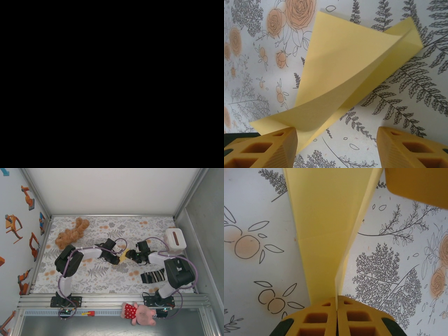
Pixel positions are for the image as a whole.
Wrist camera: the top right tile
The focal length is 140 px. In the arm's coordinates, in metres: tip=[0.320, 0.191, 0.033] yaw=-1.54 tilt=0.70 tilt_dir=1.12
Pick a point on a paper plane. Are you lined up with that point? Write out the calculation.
Paper plane: at (353, 70)
Spot straight below the gripper: (351, 123)
Gap right in the picture ≈ 0.003 m
Gap up in the picture ≈ 0.043 m
Picture right, in the arm's axes = (cos(yaw), sin(yaw)) = (cos(-1.54), sin(-1.54)) = (0.031, -1.000)
Picture up, in the arm's axes = (-sin(yaw), cos(yaw)) = (1.000, 0.031)
Move = gap right · picture right + gap up · picture up = 0.003 · (0.031, -1.000) + 0.043 · (1.000, 0.031) = (0.043, -0.002) m
Target = tip + move = (0.320, 0.191) + (0.043, -0.002) = (0.363, 0.189) m
Distance to move = √(0.043² + (-0.002)²) = 0.043 m
Lined up (within 0.02 m)? 0.043 ≥ 0.02, so no
